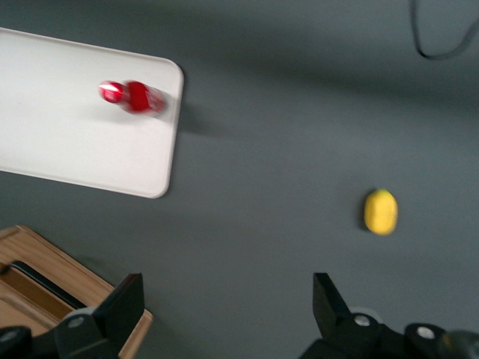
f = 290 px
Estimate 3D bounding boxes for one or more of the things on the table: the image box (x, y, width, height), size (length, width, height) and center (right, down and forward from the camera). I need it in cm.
1. yellow lemon: [364, 189, 34, 47]; [8.5, 5.3, 4.7]; [26.9, 6.0, 55.6] cm

